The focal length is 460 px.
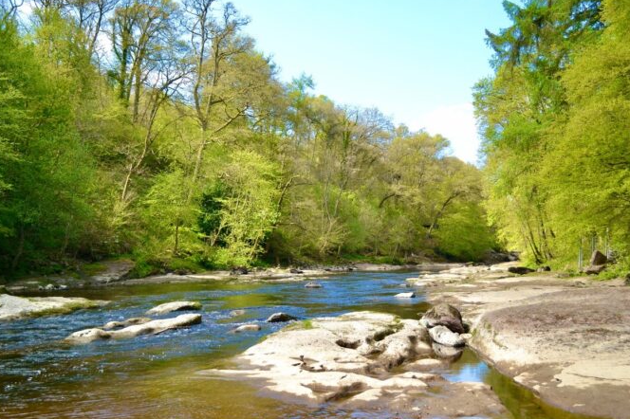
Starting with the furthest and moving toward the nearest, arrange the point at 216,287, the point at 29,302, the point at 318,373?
the point at 216,287 → the point at 29,302 → the point at 318,373

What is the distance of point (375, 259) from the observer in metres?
48.4

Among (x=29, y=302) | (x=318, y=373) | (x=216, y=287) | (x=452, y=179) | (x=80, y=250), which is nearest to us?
(x=318, y=373)

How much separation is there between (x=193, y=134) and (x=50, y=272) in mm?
14734

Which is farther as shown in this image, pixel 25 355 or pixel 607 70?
pixel 607 70

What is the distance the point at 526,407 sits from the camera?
5.63 metres

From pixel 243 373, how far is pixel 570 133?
42.1 ft

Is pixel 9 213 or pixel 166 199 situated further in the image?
pixel 166 199

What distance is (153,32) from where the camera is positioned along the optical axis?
34.3 m

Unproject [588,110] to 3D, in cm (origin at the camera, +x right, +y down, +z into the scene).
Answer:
(811, -294, 1375)

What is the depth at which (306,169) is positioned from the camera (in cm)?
3727

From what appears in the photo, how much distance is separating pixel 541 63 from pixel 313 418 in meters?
23.4

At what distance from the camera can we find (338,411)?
5.28 metres

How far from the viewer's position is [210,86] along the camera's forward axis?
31.0 metres

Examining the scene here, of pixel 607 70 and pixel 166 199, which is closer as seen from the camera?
pixel 607 70

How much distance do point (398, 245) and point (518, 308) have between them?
142ft

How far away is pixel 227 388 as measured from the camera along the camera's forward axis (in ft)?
20.1

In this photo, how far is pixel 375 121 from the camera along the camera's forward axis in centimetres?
4541

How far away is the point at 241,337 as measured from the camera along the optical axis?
10118 mm

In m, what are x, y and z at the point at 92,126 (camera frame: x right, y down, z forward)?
(-14.15, -5.28, 29.11)

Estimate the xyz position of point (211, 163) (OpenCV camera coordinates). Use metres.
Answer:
(-7.13, -3.16, 31.50)

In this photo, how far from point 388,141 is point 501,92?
2484 cm

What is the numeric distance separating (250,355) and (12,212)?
604 inches
